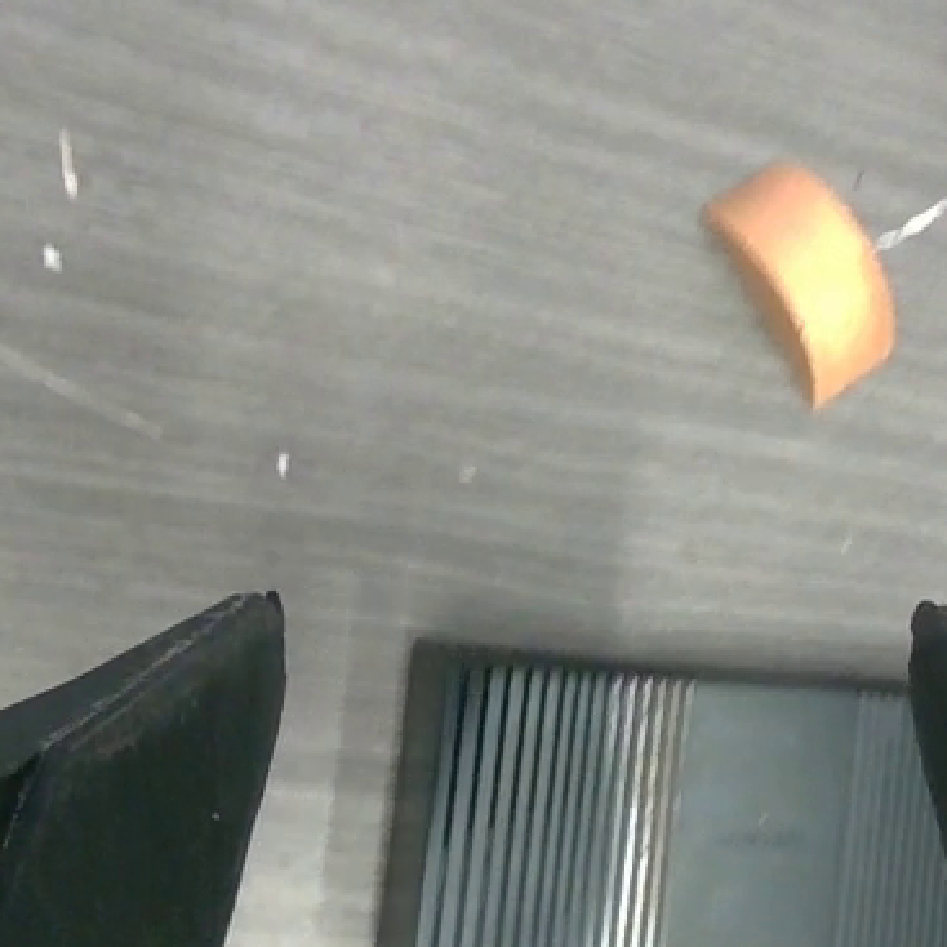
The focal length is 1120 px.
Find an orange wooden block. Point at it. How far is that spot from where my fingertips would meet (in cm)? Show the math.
Where the fingertips would meet: at (595, 629), depth: about 14.9 cm
Orange wooden block: at (785, 223), depth: about 24.5 cm
Ahead = object depth - fingertip depth = 24.5 - 14.9 = 9.6 cm
Right of the fingertips: about 4.0 cm
Down from the fingertips: about -7.8 cm
Straight-line distance = sqrt(ahead^2 + right^2 + down^2) = sqrt(9.6^2 + 4.0^2 + (-7.8)^2) = 13.0 cm
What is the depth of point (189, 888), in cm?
11.6
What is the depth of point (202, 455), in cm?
21.2
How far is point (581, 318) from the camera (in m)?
0.240
